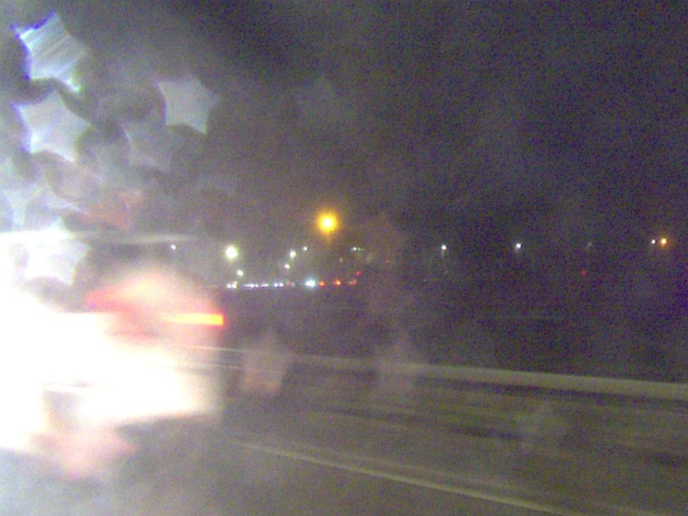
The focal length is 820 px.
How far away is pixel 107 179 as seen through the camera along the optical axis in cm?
589

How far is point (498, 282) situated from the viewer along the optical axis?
12.5 metres

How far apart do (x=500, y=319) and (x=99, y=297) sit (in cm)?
703

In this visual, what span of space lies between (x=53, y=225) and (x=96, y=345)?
84 cm

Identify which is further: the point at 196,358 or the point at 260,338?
the point at 260,338

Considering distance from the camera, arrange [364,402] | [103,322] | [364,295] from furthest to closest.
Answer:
[364,295] → [364,402] → [103,322]

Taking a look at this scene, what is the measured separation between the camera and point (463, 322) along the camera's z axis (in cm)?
1247

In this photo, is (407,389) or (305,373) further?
(305,373)

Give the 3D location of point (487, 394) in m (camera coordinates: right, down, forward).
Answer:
(1.16, 1.08, 6.54)

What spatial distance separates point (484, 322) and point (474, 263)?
3.78m

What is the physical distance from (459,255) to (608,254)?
3.78 metres

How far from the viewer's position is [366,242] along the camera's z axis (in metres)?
16.6

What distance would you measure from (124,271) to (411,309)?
10.4m

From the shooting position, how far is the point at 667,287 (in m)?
10.8

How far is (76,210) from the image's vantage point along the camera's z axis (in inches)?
227

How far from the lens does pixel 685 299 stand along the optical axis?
10912 millimetres

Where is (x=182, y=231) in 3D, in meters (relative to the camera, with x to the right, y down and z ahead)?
(-1.20, -0.19, 6.28)

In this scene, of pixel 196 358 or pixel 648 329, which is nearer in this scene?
pixel 196 358

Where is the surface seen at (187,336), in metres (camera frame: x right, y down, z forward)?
(-1.13, 0.56, 6.13)

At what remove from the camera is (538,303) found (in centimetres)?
1196

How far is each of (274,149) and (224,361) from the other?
3.90 m

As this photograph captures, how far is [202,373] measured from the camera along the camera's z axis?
20.3 ft

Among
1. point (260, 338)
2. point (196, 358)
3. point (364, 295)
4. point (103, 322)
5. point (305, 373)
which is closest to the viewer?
point (103, 322)
